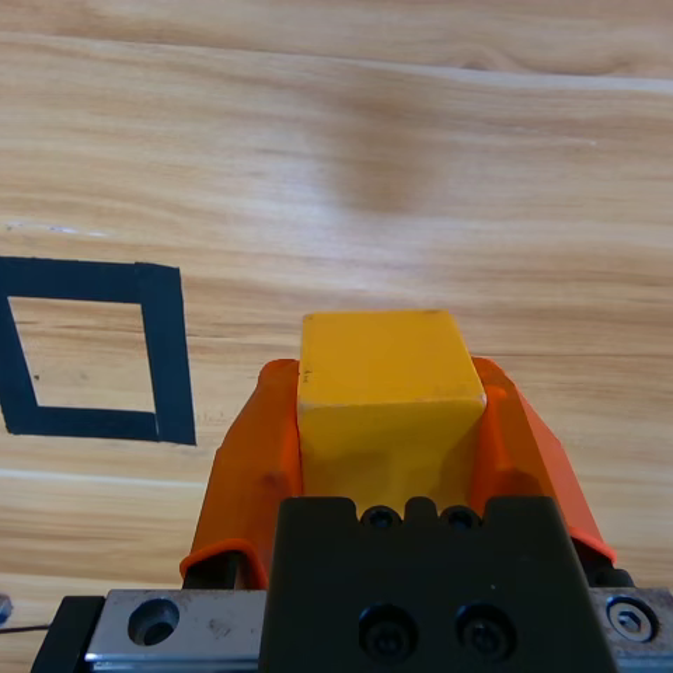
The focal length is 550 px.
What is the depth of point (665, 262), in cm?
23.7
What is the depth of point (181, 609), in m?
0.08
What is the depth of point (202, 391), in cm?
27.6
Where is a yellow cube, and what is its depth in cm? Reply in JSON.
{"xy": [391, 400], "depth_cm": 11.5}
